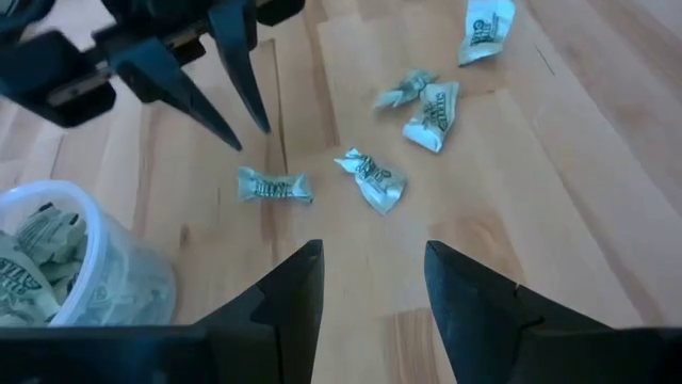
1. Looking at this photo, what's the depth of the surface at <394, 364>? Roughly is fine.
0.18 m.
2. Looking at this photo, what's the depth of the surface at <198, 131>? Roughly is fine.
0.30 m.
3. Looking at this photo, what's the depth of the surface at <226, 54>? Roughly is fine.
0.21 m.
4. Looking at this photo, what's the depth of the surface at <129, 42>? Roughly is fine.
0.19 m.
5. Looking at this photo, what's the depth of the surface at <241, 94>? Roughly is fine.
0.22 m.
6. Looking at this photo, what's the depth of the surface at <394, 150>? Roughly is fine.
0.25 m.
